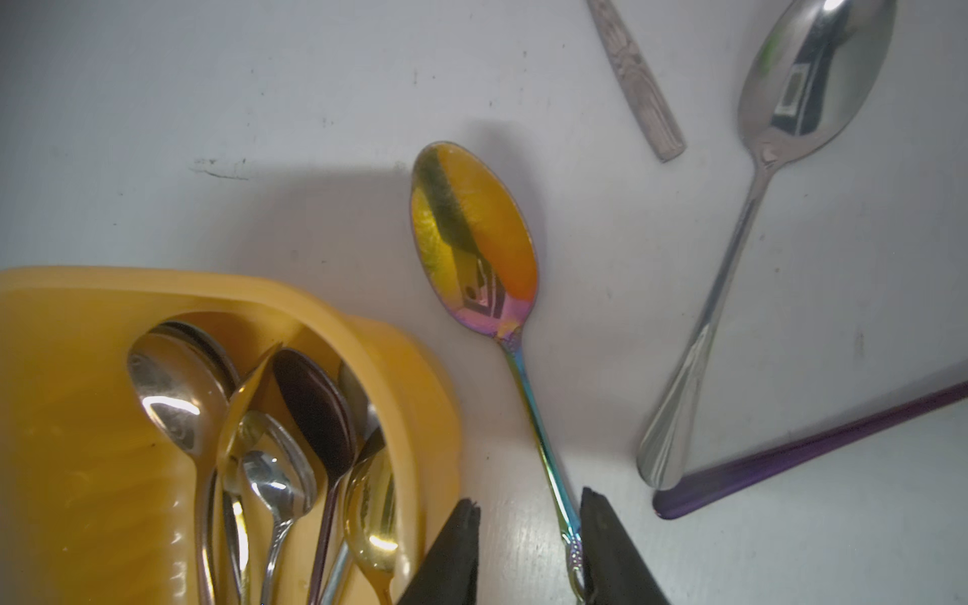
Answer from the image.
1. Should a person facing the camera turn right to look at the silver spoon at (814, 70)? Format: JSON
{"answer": "no"}
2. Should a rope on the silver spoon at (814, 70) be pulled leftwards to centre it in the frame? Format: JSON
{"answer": "yes"}
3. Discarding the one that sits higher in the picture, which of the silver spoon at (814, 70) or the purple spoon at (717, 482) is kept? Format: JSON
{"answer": "the purple spoon"}
